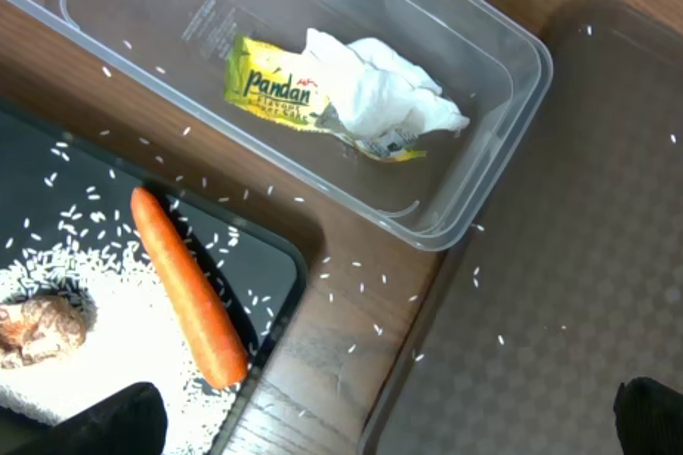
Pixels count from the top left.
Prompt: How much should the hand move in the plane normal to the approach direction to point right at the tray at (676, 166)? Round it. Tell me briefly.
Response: Shift 22 cm right and 4 cm down.

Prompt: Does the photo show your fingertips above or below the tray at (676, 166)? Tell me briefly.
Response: In the photo, the fingertips are below the tray at (676, 166).

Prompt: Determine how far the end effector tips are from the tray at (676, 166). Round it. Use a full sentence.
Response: The tray at (676, 166) is located 36 cm from the end effector's fingertips.

